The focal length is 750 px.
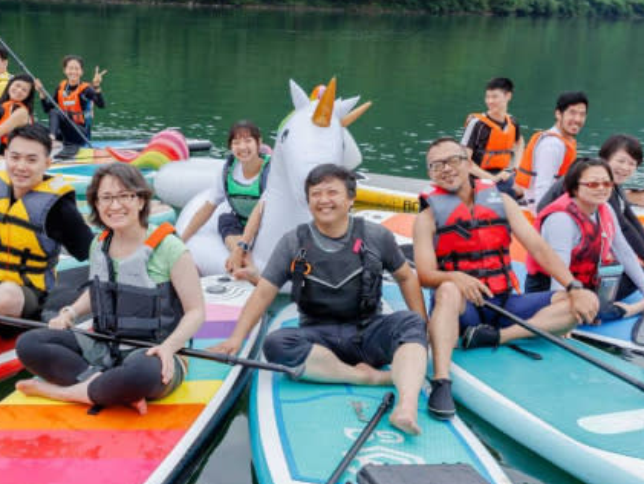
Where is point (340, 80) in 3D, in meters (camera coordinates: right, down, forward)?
(0.53, -5.05, 23.62)

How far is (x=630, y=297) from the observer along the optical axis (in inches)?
252

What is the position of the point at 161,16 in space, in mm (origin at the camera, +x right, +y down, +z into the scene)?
(-9163, -12888, 41828)

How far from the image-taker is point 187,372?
177 inches

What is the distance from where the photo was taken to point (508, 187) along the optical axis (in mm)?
8614

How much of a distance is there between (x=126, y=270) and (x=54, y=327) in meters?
0.49

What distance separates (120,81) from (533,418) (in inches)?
689

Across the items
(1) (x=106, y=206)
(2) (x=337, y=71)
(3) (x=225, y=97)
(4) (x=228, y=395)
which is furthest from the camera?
(2) (x=337, y=71)

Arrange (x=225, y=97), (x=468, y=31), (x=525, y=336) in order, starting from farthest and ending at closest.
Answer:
(x=468, y=31)
(x=225, y=97)
(x=525, y=336)

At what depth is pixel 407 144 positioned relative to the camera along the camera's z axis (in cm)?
1527

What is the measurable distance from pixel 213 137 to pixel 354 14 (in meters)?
43.3

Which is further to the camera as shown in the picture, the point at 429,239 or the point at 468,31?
the point at 468,31

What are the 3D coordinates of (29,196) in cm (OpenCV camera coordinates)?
(-185, -28, 458)

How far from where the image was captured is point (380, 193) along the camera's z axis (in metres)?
10.4

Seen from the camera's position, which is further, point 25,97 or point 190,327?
point 25,97

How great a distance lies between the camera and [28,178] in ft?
14.7

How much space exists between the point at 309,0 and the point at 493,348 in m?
55.2

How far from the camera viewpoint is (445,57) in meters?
31.1

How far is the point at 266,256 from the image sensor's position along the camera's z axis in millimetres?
5776

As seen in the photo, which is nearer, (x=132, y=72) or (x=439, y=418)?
(x=439, y=418)

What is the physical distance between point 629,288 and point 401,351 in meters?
2.88

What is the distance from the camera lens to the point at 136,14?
41.8 metres

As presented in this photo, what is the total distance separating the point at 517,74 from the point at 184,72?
40.9 ft
